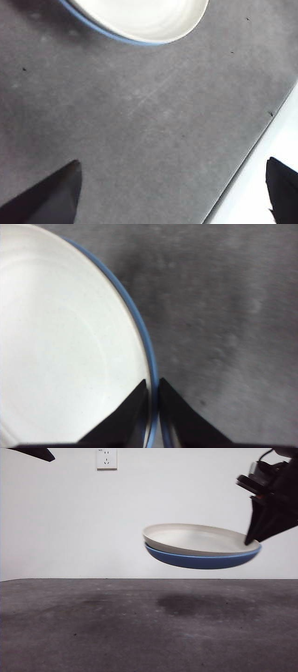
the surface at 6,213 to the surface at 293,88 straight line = 50.3 centimetres.
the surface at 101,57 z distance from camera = 40.1 centimetres.
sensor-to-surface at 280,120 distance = 47.8 centimetres.
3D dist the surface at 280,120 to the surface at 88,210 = 29.6 centimetres.
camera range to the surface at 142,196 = 36.7 centimetres.
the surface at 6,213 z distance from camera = 9.0 centimetres.
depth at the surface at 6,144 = 33.3 centimetres.
